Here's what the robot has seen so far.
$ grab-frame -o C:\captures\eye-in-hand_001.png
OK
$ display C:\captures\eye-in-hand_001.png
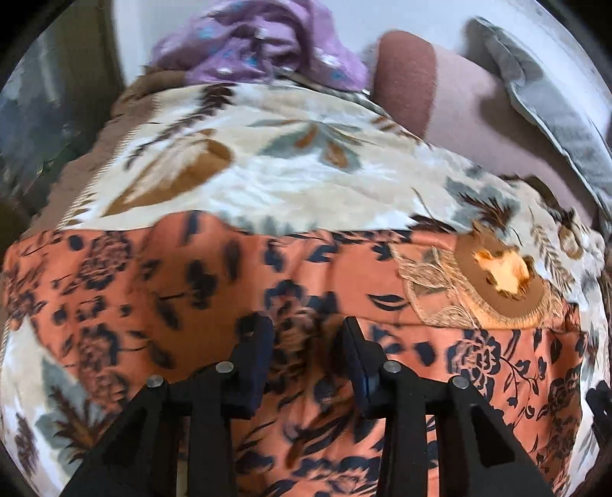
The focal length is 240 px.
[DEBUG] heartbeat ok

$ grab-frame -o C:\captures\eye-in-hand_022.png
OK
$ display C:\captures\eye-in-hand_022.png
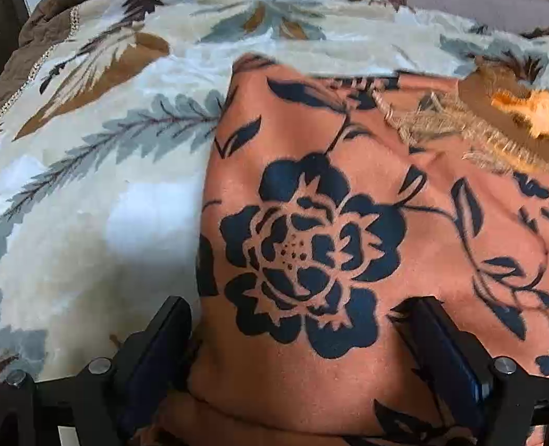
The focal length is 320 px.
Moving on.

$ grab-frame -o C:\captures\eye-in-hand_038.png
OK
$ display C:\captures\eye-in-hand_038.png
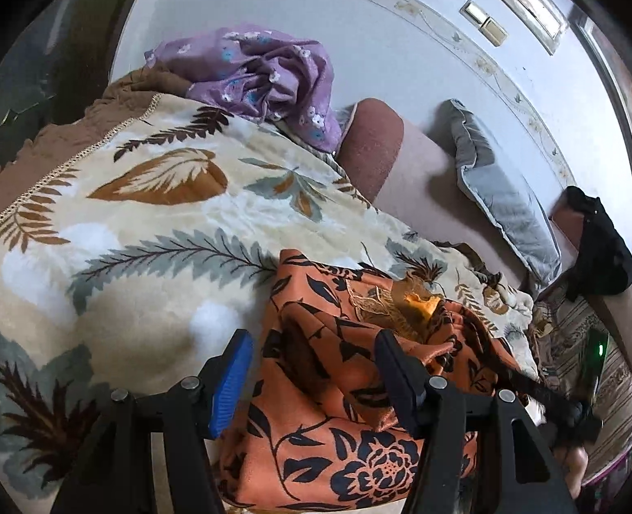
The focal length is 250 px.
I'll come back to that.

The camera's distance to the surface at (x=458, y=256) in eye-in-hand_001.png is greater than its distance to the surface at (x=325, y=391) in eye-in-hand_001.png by 2.8 inches.
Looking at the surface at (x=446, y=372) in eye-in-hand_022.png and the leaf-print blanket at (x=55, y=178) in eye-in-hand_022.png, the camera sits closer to the surface at (x=446, y=372) in eye-in-hand_022.png.
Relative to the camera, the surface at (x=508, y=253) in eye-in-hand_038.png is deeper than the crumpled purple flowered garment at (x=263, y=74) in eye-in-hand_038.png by 8.7 inches.
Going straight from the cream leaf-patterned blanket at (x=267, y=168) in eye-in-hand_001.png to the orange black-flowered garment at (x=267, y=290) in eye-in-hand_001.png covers 5.7 inches.
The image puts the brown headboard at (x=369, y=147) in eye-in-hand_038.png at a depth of 19.2 inches.
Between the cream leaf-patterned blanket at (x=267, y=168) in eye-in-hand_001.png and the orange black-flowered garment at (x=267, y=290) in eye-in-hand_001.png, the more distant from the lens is the cream leaf-patterned blanket.
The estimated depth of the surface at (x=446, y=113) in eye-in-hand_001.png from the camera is 11.4 inches.
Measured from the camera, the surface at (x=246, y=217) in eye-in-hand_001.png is 7.9 inches away.
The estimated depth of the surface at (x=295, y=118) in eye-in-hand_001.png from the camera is 11.2 inches.
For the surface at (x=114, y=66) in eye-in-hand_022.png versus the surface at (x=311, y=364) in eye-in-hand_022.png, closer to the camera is the surface at (x=311, y=364) in eye-in-hand_022.png.
